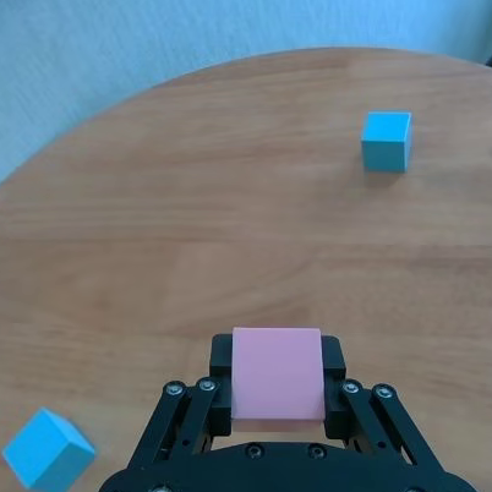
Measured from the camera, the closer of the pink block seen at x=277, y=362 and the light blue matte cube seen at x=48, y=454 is the pink block.
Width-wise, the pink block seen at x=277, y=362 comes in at 2.8 centimeters.
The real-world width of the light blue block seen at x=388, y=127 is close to 3.3 centimeters.
